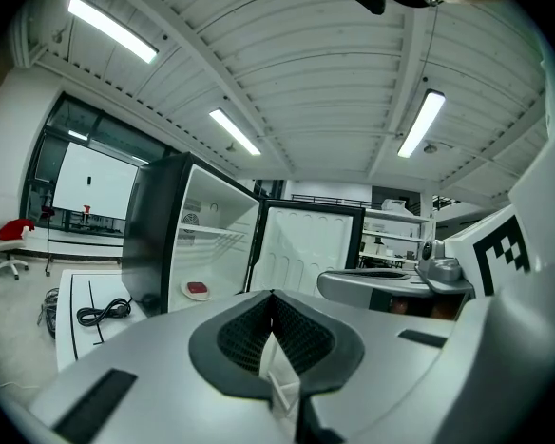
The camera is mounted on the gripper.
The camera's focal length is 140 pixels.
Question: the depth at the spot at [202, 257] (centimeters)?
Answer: ~63.0cm

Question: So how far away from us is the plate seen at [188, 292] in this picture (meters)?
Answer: ~0.447m

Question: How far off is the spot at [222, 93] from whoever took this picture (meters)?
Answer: ~1.550m

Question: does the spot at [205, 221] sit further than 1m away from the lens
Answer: no

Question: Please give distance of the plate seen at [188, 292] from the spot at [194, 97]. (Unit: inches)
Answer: ~104.7in

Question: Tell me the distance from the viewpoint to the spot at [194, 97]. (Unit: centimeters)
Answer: ~159.4cm

